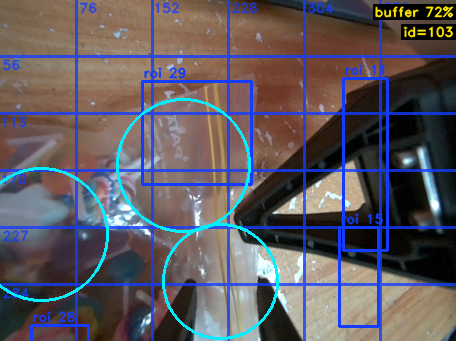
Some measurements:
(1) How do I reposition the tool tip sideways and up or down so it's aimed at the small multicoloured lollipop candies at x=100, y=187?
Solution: 5.9 centimeters left / 3.9 centimeters up
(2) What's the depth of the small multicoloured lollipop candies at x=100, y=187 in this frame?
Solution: 9.7 centimeters
